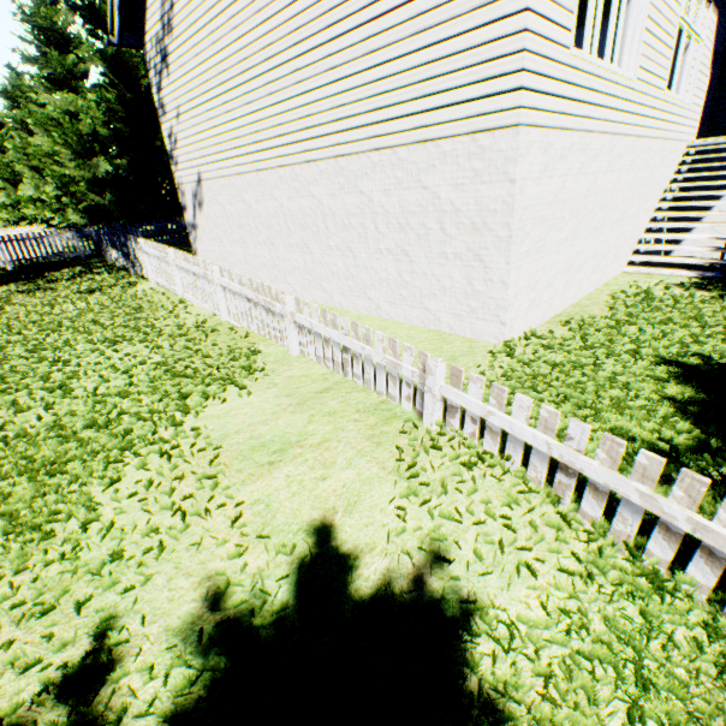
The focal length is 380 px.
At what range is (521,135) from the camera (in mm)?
4247

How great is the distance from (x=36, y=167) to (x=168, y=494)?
39625 millimetres

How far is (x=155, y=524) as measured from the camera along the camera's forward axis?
116 inches

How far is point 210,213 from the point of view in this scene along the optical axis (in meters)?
10.2

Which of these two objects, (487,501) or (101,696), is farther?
(487,501)

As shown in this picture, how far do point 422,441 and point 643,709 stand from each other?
1.96 m

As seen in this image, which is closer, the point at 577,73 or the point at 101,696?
the point at 101,696

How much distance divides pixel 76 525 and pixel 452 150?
5.48 metres

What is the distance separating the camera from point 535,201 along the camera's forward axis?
4869 millimetres

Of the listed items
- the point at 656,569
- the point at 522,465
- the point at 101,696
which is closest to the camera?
the point at 101,696

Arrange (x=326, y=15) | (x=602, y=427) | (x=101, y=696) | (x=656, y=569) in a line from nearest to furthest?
(x=101, y=696), (x=656, y=569), (x=602, y=427), (x=326, y=15)

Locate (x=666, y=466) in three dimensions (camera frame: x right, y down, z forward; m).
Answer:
(2.32, 0.80, 2.90)

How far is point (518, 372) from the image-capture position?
4.50m

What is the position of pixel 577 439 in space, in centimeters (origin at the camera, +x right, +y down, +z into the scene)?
(143, 51, 254)

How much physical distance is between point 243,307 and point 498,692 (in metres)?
6.12

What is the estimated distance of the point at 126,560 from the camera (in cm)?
272

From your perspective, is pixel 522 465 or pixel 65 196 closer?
pixel 522 465

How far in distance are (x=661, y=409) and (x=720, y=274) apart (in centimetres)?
629

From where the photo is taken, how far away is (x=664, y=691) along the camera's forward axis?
2.03 metres

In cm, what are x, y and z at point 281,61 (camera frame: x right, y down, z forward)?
(-136, -507, 644)

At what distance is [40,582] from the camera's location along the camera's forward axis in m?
2.62

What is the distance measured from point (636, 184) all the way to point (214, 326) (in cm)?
892

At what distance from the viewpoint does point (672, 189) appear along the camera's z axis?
9428 mm
